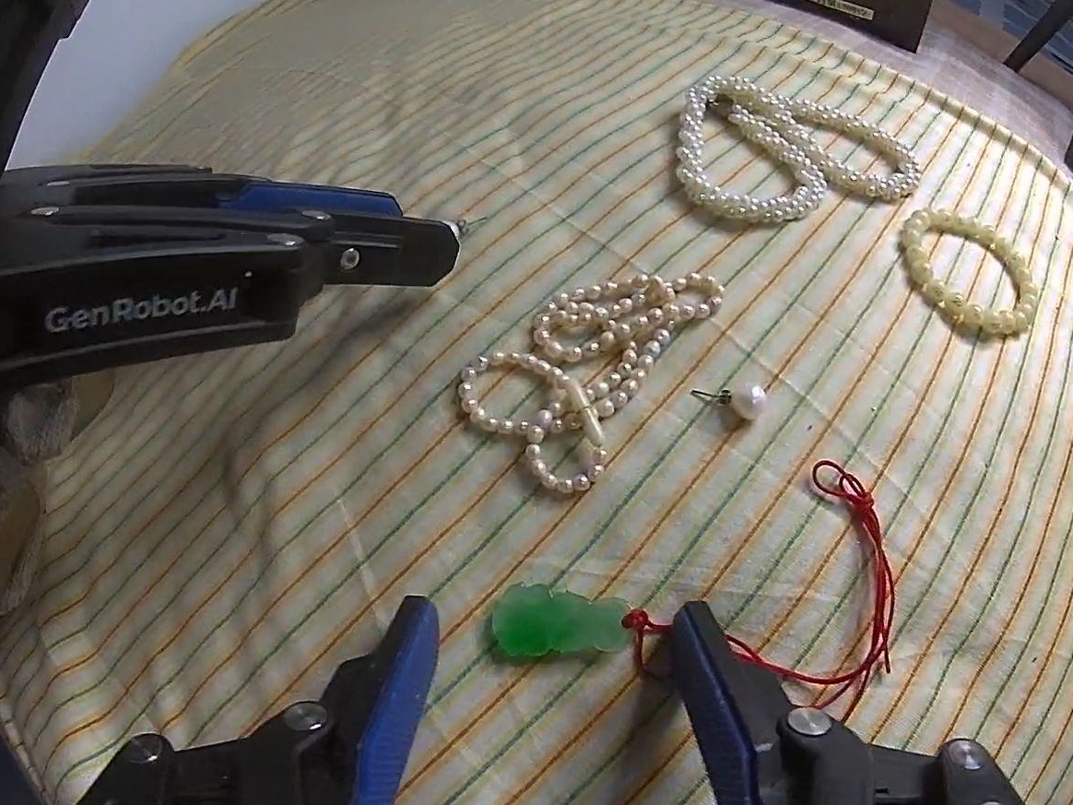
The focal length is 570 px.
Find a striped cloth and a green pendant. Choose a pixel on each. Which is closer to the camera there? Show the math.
Striped cloth: at (248, 509), depth ≈ 14.4 cm
Green pendant: at (535, 621), depth ≈ 12.3 cm
Compare the depths: 12.3 < 14.4
Closer: green pendant
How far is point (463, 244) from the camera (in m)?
0.170
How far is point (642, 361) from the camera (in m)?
0.145
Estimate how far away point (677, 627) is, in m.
0.109
